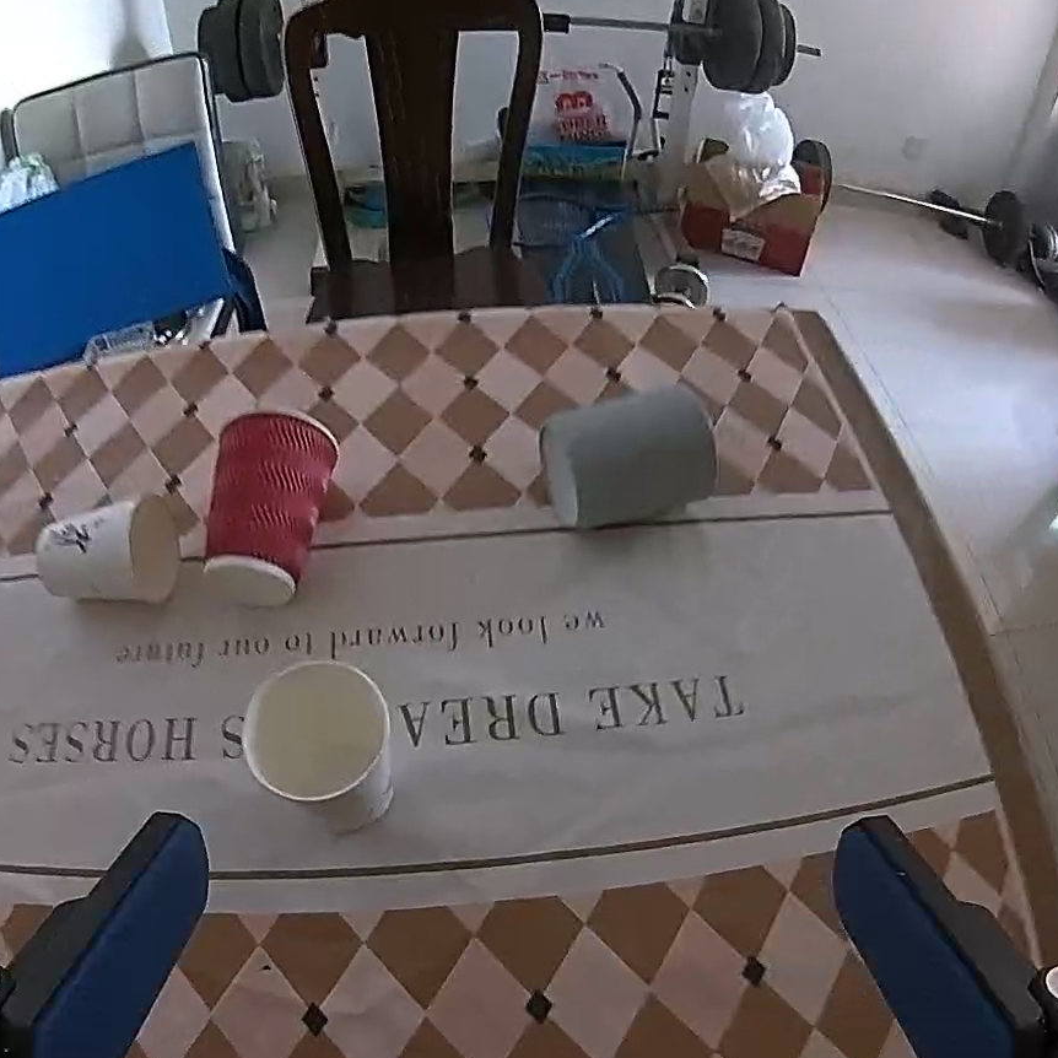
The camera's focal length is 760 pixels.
(1) If the gripper were lined up over the grey cup seen at (622, 459) but meant to reach the red cup seen at (275, 459), which way should it shift in the image, right or left?
Solution: left
(2) Between the red cup seen at (275, 459) and the image centre, which has the larger pixel x-coordinate, the object or the centre?
Solution: the centre
(3) Scanning the photo from right to left, which object comes up first: the white paper cup seen at (316, 721) or the grey cup seen at (622, 459)?
Solution: the grey cup
